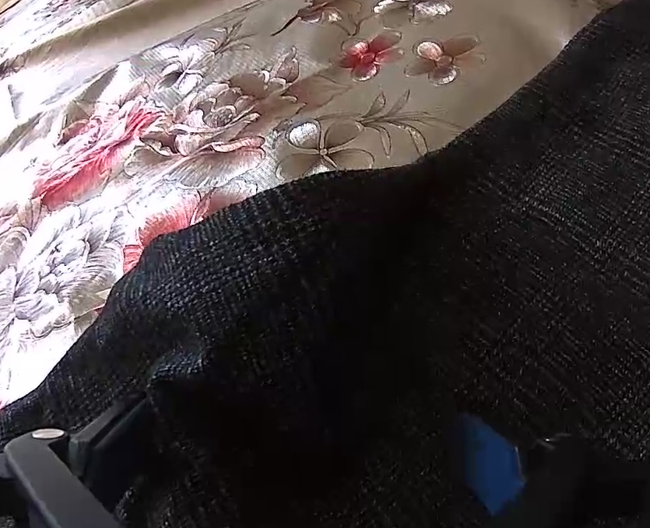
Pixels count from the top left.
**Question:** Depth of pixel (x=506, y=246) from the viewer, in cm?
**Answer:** 19.2

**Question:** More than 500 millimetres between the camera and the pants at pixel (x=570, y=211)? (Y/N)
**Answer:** N

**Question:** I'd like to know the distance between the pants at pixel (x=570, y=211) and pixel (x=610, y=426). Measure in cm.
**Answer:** 8.0

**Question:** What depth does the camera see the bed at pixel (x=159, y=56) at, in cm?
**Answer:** 38.8

